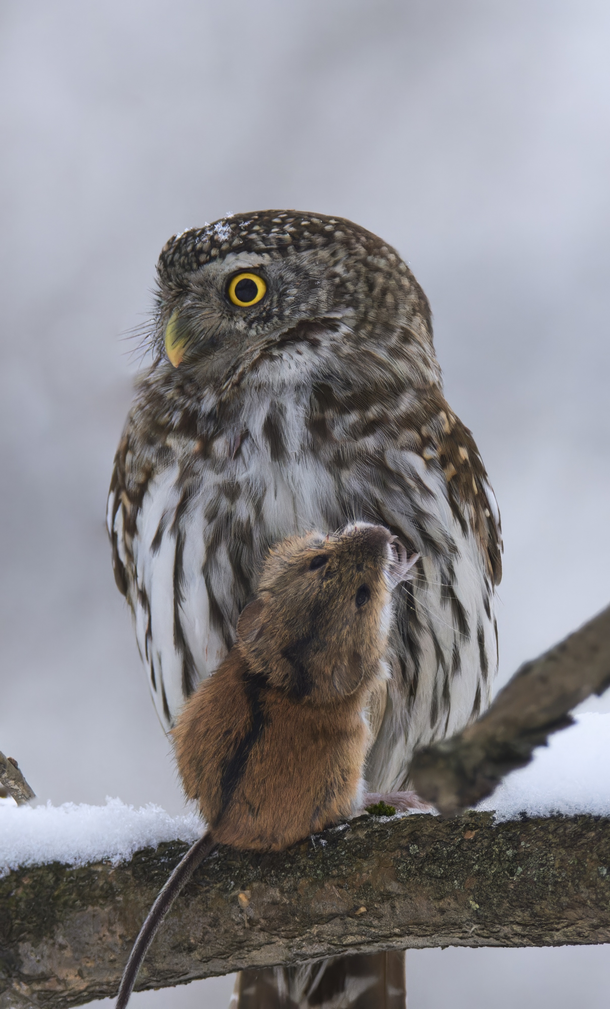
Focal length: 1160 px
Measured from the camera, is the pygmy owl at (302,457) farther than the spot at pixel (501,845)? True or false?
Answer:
True
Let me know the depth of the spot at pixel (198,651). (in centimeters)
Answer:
Estimated at 23.5 centimeters.
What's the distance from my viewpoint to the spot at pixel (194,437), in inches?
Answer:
It's roughly 9.0 inches from the lens.
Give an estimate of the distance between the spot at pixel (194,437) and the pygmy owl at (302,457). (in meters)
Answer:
Estimated: 0.023 meters.
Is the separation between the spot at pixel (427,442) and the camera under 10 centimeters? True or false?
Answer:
False
